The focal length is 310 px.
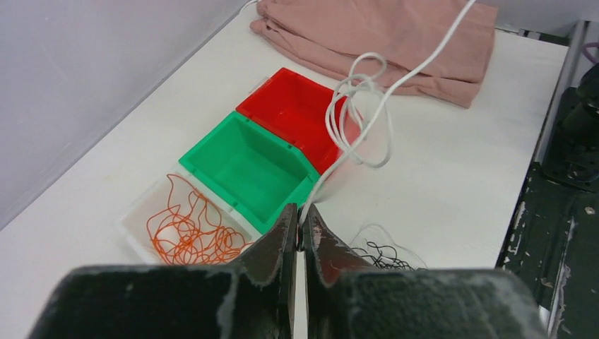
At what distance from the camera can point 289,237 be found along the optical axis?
0.099 metres

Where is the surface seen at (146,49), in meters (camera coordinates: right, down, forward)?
(-0.330, -0.254, 0.634)

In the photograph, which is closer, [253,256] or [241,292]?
[241,292]

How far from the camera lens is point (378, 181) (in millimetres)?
481

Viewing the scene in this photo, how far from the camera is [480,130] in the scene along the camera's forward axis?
507mm

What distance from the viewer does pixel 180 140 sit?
0.575 metres

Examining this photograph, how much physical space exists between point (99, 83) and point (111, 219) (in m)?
0.270

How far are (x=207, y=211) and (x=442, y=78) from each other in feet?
1.534

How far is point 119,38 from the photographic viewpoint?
577 mm

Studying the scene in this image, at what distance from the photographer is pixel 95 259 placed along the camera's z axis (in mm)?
470

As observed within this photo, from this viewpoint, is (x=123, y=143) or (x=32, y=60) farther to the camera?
(x=123, y=143)

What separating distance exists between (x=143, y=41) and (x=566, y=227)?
79.4 centimetres

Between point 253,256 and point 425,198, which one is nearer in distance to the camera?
point 253,256

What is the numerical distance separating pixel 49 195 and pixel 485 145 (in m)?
0.761

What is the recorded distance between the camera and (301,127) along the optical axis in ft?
1.818

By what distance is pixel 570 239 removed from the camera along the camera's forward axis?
39.9cm

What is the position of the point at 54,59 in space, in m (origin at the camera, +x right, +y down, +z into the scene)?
(-0.417, -0.185, 0.504)

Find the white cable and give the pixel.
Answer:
[332,169]
